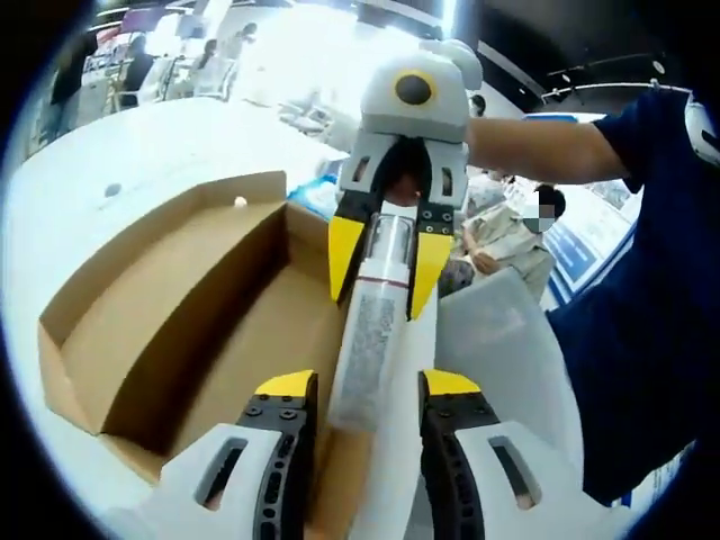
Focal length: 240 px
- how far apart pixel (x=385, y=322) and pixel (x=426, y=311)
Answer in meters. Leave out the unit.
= 0.302
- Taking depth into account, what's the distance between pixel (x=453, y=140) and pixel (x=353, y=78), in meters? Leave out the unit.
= 4.671
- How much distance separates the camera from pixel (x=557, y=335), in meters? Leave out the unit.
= 0.254
